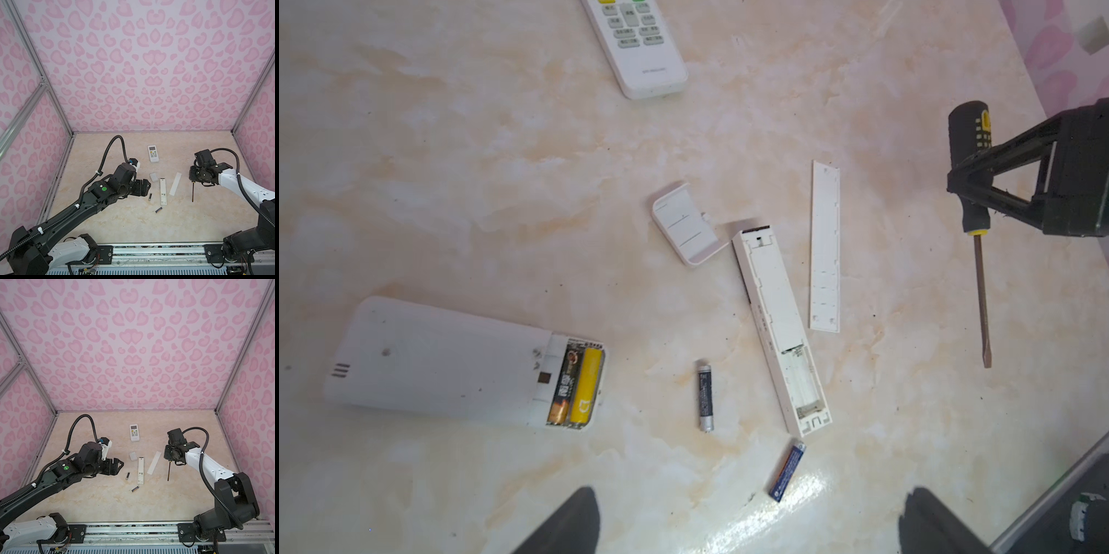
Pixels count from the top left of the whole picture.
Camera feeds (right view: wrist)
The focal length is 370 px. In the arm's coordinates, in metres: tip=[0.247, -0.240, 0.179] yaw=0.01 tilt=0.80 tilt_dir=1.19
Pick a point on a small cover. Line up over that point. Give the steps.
Small cover: at (687, 224)
Where the gripper would land: (651, 446)
Offset right in the picture ≈ 0.018 m
Offset up in the picture ≈ 0.153 m
Picture right, in the arm's axes = (cos(yaw), sin(yaw)) = (cos(0.01), sin(0.01)) = (1.000, 0.010)
Picture up, in the arm's axes = (-sin(yaw), cos(yaw)) = (-0.010, 1.000)
Move = offset right * picture right + offset up * picture up = 0.018 * (1.000, 0.010) + 0.153 * (-0.010, 1.000) = (0.016, 0.153) m
Goal = tip + move = (0.247, -0.240) + (0.016, 0.153) = (0.263, -0.087) m
Distance to move = sqrt(0.016^2 + 0.153^2) = 0.154 m
Lined up to begin with (within 0.02 m)? 0.154 >= 0.02, so no
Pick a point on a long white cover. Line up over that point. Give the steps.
Long white cover: at (825, 243)
Where the gripper would land: (651, 446)
Offset right in the picture ≈ 0.144 m
Offset up in the picture ≈ 0.157 m
Picture right, in the arm's axes = (cos(yaw), sin(yaw)) = (cos(0.01), sin(0.01)) = (1.000, 0.010)
Picture up, in the arm's axes = (-sin(yaw), cos(yaw)) = (-0.010, 1.000)
Move = offset right * picture right + offset up * picture up = 0.144 * (1.000, 0.010) + 0.157 * (-0.010, 1.000) = (0.142, 0.158) m
Goal = tip + move = (0.247, -0.240) + (0.142, 0.158) = (0.389, -0.082) m
Distance to move = sqrt(0.142^2 + 0.158^2) = 0.212 m
Lined up to begin with (within 0.02 m)? 0.212 >= 0.02, so no
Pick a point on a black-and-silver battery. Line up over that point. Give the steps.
Black-and-silver battery: at (703, 394)
Where the gripper would land: (651, 446)
Offset right in the picture ≈ 0.033 m
Offset up in the picture ≈ 0.032 m
Picture right, in the arm's axes = (cos(yaw), sin(yaw)) = (cos(0.01), sin(0.01)) = (1.000, 0.010)
Picture up, in the arm's axes = (-sin(yaw), cos(yaw)) = (-0.010, 1.000)
Move = offset right * picture right + offset up * picture up = 0.033 * (1.000, 0.010) + 0.032 * (-0.010, 1.000) = (0.033, 0.032) m
Goal = tip + move = (0.247, -0.240) + (0.033, 0.032) = (0.280, -0.208) m
Distance to move = sqrt(0.033^2 + 0.032^2) = 0.046 m
Lined up to begin with (within 0.02 m)? 0.046 >= 0.02, so no
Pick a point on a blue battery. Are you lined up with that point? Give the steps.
Blue battery: at (789, 471)
Where the gripper would land: (651, 446)
Offset right in the picture ≈ 0.099 m
Offset up in the picture ≈ -0.020 m
Picture right, in the arm's axes = (cos(yaw), sin(yaw)) = (cos(0.01), sin(0.01)) = (1.000, 0.010)
Picture up, in the arm's axes = (-sin(yaw), cos(yaw)) = (-0.010, 1.000)
Move = offset right * picture right + offset up * picture up = 0.099 * (1.000, 0.010) + (-0.020) * (-0.010, 1.000) = (0.099, -0.019) m
Goal = tip + move = (0.247, -0.240) + (0.099, -0.019) = (0.346, -0.259) m
Distance to move = sqrt(0.099^2 + (-0.019)^2) = 0.101 m
Lined up (within 0.02 m)? 0.101 >= 0.02, so no
